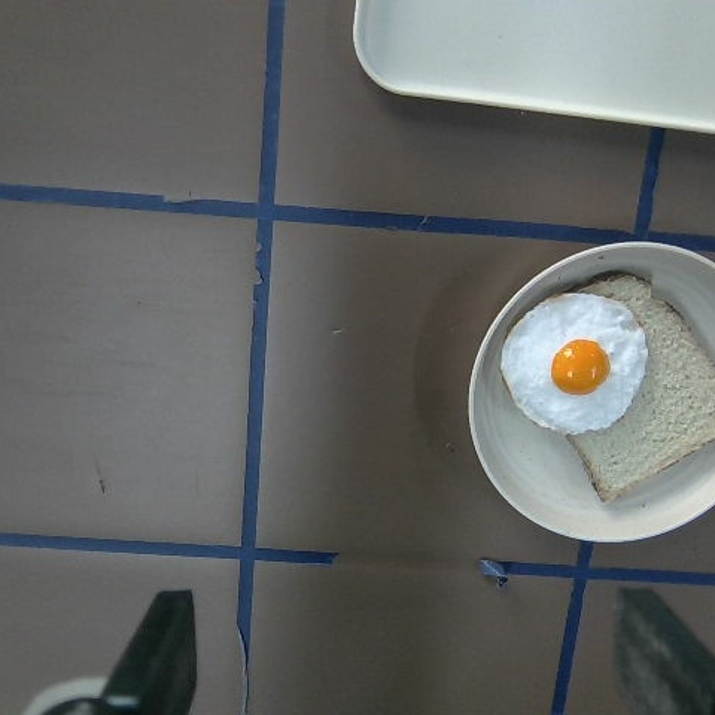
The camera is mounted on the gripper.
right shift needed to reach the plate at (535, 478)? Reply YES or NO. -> YES
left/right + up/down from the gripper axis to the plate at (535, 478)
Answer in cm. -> 11.8 cm to the right; 5.7 cm down
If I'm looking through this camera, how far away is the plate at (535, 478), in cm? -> 47.3 cm
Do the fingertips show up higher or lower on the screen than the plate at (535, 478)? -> lower
